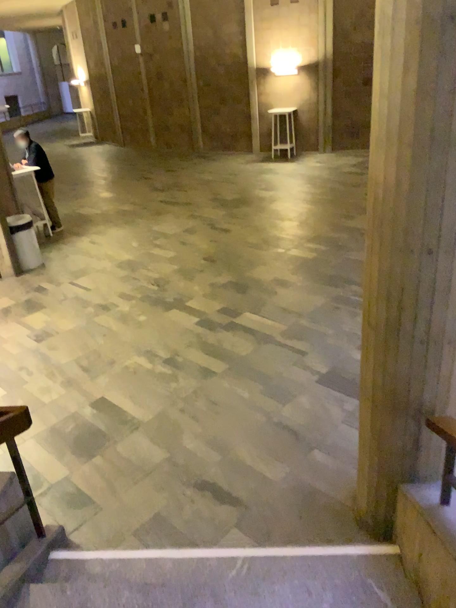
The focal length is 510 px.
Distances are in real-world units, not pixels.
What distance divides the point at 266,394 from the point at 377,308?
2143 mm

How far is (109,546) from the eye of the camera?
9.85 feet

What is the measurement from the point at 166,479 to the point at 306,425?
1.14m

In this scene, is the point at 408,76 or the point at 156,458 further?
the point at 156,458

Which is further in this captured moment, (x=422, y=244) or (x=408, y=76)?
(x=422, y=244)

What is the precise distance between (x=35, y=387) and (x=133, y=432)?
4.04 feet

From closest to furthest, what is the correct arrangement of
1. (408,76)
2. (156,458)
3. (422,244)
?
(408,76), (422,244), (156,458)

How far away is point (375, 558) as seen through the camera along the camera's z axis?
2.70 m

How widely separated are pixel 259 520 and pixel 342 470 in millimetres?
708

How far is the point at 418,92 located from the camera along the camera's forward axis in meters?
1.86

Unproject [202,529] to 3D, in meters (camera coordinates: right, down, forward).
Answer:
(-0.15, 1.42, 3.08)

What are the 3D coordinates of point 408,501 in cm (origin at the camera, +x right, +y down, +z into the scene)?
(90, 101, 251)

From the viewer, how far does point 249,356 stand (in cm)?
491

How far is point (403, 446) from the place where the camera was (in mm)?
2559

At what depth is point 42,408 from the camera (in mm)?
4340

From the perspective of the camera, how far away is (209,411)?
4164mm

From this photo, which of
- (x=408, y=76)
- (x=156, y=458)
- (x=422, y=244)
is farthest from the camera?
(x=156, y=458)

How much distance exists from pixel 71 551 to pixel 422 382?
2.17m

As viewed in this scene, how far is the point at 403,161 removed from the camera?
1994mm

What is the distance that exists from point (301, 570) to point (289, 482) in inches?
30.9

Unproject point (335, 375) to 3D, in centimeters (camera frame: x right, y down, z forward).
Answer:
(96, 69, 448)

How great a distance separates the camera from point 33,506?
304 cm
